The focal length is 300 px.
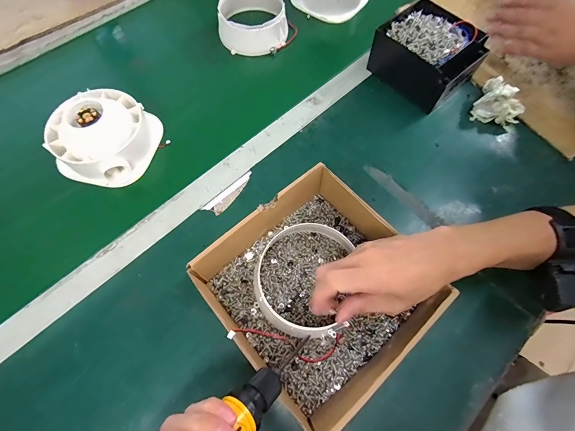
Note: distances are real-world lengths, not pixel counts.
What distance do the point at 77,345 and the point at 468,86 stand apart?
0.671 metres

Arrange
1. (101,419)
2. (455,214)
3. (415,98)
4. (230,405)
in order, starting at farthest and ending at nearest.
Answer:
(415,98) → (455,214) → (101,419) → (230,405)

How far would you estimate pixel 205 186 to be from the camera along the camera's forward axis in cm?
41.8

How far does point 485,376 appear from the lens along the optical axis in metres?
0.336

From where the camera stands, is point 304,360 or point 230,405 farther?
point 304,360

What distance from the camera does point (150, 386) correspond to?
0.328 m

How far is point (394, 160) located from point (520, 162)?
7.60 inches

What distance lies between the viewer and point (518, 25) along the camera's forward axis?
0.479 m

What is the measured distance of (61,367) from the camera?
0.334 meters

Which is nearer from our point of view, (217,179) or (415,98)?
(217,179)

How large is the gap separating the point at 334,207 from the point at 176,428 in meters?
0.291

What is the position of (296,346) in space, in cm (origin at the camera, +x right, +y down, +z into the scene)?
(1.0, 14.6, 33.2)

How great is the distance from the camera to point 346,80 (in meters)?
0.503

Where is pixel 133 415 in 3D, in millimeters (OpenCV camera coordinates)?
(-164, 212, 316)

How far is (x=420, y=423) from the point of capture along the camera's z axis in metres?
0.320

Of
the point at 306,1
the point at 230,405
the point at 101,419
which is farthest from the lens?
the point at 306,1

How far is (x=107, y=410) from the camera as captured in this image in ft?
1.053

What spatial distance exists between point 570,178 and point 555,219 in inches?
8.49

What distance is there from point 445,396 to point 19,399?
465 mm

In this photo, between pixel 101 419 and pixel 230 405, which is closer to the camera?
pixel 230 405

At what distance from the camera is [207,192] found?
0.415 metres

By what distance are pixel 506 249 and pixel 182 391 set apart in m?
0.358

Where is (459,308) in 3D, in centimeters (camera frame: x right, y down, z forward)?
(20.9, 11.3, 36.2)
